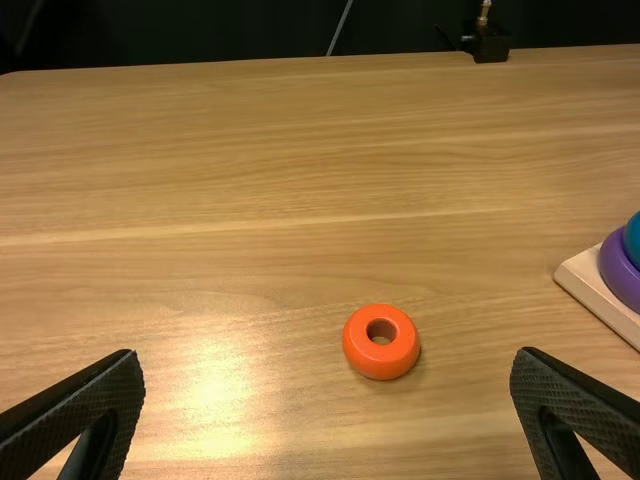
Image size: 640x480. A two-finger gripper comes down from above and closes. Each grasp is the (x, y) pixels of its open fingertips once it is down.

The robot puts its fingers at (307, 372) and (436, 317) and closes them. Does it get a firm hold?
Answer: Yes

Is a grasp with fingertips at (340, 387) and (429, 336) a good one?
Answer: Yes

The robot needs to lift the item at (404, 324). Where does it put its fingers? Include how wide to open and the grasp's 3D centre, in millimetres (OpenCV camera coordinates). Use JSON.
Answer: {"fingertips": [[324, 338], [437, 361]], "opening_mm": 65, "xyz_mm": [32, 63, 223]}

